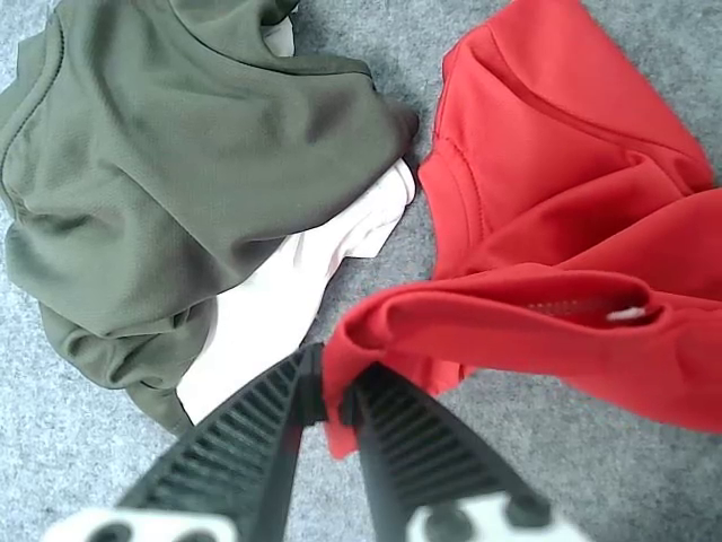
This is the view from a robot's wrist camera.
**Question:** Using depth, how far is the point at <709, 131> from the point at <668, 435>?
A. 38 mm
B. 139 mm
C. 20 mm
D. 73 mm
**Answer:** B

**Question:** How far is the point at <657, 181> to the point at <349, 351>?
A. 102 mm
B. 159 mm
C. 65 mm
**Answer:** B

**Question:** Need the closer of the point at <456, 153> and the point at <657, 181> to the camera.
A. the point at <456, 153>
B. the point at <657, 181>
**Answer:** B

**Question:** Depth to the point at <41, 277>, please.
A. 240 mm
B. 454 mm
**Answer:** A

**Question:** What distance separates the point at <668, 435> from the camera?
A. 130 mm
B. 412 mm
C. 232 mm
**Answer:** C

